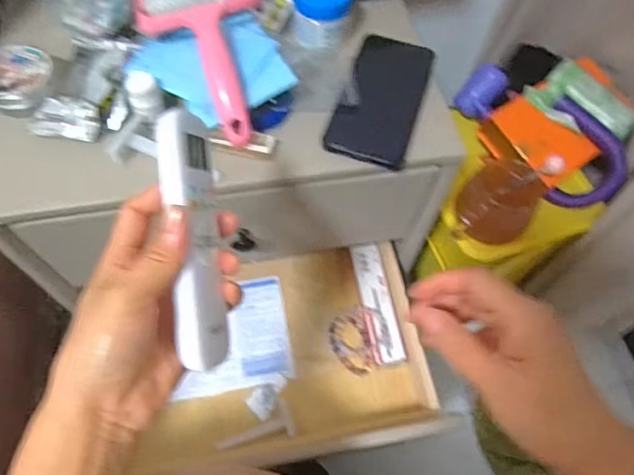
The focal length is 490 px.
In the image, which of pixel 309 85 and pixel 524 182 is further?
pixel 524 182

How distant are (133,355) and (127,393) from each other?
19 mm

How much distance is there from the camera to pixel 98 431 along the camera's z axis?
235 millimetres

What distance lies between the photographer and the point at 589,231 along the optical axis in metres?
0.662

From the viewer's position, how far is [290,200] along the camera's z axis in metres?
0.558

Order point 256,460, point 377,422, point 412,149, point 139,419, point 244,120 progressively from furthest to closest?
point 377,422
point 256,460
point 412,149
point 244,120
point 139,419

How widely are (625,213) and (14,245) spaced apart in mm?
667

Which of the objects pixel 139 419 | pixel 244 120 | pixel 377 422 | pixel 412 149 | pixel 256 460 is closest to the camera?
pixel 139 419

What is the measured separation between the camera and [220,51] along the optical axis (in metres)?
0.425

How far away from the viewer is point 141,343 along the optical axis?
24.8cm

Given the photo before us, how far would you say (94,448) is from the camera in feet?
0.766

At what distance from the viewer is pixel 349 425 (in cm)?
60.7

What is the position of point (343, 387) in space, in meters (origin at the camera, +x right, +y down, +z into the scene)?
(0.034, 0.190, 0.621)

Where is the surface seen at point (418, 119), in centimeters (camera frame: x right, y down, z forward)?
(10.1, -11.8, 49.1)

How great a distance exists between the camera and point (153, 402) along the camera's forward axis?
0.257 metres

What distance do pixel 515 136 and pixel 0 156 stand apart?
57.4cm

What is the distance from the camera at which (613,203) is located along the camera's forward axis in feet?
2.039

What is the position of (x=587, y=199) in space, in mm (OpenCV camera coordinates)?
(357, -50, 648)

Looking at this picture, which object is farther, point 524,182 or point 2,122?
point 524,182

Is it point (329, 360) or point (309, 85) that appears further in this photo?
point (329, 360)

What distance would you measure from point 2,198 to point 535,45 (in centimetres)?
73.3

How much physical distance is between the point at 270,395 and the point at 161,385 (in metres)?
0.366

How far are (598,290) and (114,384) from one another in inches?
26.01
